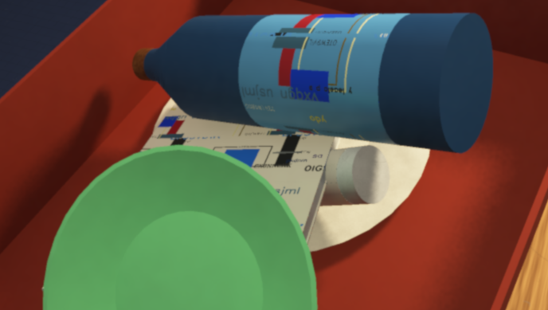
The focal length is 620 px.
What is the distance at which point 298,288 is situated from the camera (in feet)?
1.110

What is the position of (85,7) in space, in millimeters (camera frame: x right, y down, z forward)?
(-585, -458, 1918)

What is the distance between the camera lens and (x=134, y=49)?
0.608m

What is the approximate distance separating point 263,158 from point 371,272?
12.3 centimetres

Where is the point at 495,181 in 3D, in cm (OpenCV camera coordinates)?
(18.6, 2.2, 51.8)

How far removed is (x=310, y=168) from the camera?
455mm

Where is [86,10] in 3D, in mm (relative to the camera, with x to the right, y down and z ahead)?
(-579, -445, 1907)

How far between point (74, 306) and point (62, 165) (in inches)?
8.65

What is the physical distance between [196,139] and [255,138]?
54 millimetres

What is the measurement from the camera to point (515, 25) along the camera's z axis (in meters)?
0.579

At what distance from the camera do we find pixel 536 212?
0.363 metres

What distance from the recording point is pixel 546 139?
537 millimetres

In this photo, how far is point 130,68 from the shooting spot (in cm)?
61.2

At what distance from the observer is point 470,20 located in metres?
0.378

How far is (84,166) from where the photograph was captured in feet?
1.959
